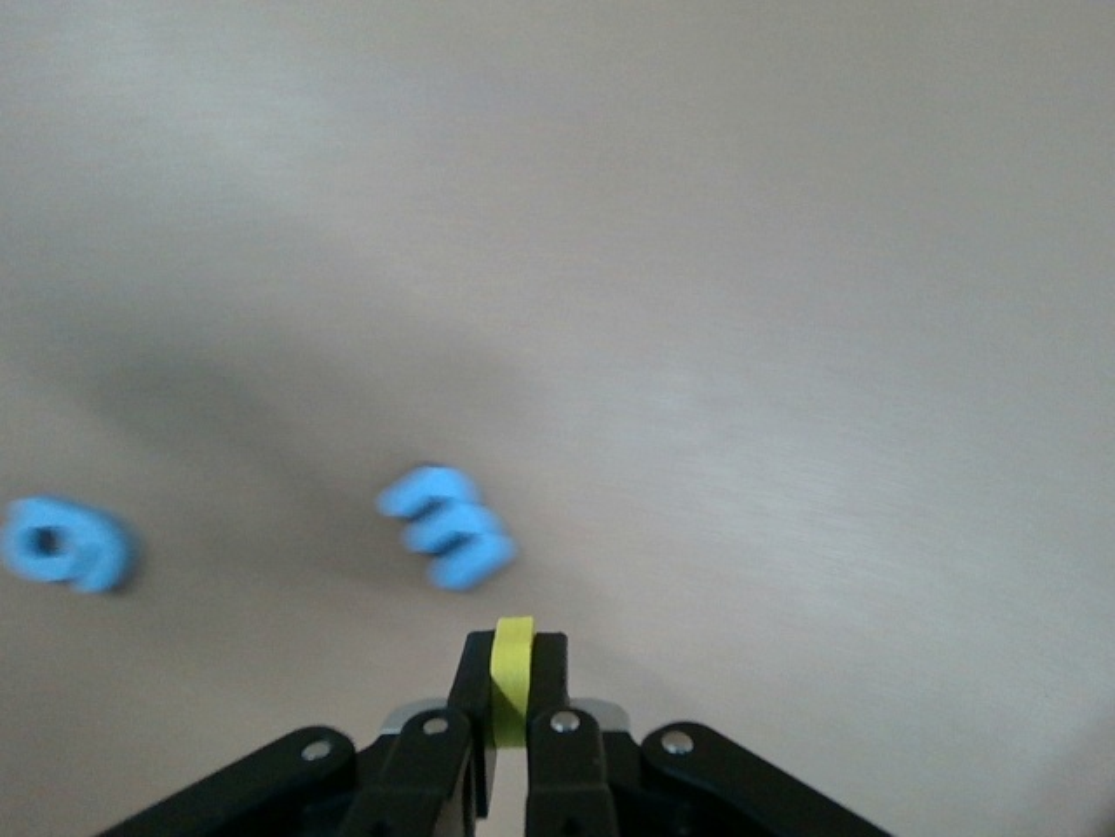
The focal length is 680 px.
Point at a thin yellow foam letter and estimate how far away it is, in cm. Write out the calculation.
Pixel: (513, 675)
Endpoints: (504, 747), (514, 618)
Apparent size = sqrt((514 - 504)^2 + (747 - 618)^2) = 129 px
Actual size: about 2.7 cm
Distance from the camera = focal length * actual size / apparent size = 680 * 2.7 / 129 = 14.2 cm
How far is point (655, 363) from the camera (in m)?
0.220
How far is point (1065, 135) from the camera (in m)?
0.227
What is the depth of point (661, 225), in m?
0.219
